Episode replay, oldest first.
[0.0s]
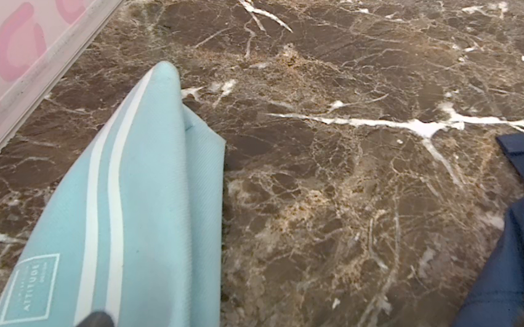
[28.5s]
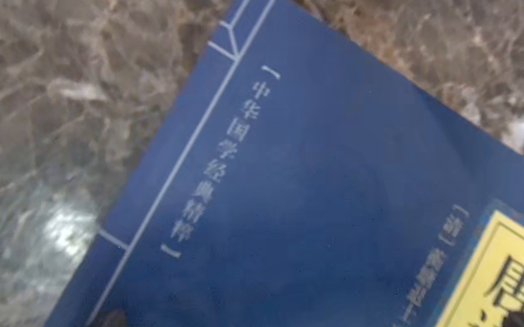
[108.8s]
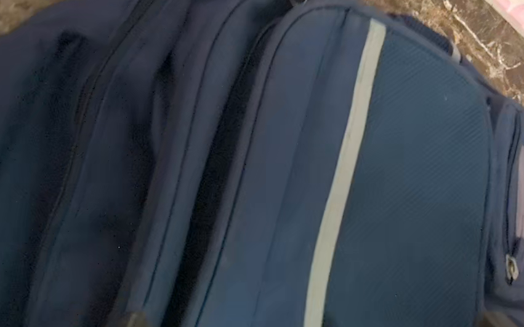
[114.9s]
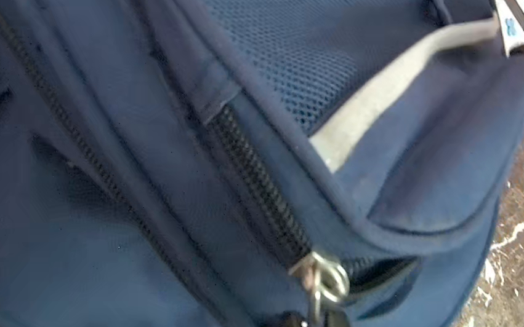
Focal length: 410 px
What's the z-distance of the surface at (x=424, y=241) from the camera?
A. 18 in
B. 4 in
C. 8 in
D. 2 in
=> B
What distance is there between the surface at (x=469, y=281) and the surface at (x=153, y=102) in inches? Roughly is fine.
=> 5 in.
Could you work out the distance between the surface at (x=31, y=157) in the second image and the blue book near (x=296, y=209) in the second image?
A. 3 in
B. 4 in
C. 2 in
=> A
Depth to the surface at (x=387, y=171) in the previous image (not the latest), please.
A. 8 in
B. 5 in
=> A
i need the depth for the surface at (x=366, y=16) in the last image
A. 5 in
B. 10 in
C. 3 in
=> A
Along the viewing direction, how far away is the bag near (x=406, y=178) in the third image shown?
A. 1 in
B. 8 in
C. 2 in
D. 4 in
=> B
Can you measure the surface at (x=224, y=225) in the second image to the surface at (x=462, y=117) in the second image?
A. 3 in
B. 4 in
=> A
